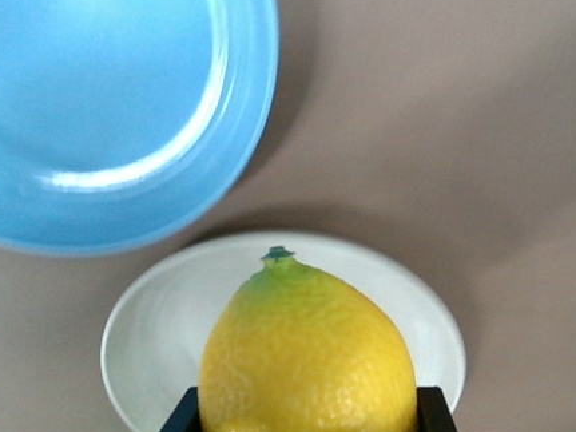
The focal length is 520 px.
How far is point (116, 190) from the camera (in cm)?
23.9
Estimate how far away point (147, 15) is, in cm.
20.0
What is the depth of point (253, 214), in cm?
25.9
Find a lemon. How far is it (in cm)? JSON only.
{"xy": [309, 389], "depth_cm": 11.7}
